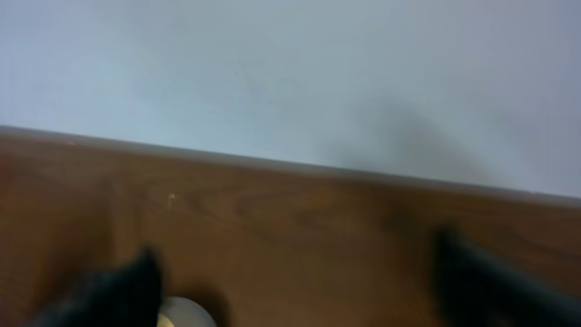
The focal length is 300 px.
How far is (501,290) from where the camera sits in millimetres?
68

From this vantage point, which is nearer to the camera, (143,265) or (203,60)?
(143,265)

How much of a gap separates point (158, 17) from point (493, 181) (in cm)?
54.1

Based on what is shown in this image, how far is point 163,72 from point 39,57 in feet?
0.789

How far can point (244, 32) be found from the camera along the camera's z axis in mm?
370

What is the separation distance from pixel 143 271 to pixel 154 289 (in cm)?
1.1

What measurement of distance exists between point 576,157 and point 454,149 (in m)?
0.144

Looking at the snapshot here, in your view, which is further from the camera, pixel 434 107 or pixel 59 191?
pixel 59 191

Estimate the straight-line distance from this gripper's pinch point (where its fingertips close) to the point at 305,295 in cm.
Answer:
34.8

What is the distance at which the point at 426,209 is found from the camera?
47.6 centimetres

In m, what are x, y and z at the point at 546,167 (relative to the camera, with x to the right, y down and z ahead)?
(0.363, 0.008, 0.408)

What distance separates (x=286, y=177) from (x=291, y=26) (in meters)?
0.273

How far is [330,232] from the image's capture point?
0.465 metres

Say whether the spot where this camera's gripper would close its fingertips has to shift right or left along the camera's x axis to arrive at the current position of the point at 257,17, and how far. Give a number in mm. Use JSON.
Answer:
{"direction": "left", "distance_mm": 36}

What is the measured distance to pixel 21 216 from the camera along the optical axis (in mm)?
549

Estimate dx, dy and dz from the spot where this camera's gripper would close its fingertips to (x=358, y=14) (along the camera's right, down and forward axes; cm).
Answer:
(7.7, -19.6, 22.7)

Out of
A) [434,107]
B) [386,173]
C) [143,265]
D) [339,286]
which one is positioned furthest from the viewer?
[386,173]

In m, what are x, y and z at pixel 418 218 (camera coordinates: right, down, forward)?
(0.209, 0.090, 0.468)

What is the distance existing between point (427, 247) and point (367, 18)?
0.329m

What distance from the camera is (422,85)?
14.28 inches

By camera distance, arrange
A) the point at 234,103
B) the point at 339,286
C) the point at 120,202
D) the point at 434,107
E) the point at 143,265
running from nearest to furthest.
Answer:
1. the point at 143,265
2. the point at 434,107
3. the point at 339,286
4. the point at 234,103
5. the point at 120,202

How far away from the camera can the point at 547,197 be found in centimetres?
45.3

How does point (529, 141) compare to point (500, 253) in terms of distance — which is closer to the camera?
point (529, 141)

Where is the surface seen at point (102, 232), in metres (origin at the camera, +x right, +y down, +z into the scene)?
(-0.323, 0.122, 0.508)

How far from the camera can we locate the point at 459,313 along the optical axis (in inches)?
3.31

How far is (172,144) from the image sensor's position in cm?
59.6

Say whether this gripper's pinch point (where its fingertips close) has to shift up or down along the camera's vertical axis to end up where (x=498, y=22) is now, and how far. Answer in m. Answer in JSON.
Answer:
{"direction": "up", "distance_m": 0.175}
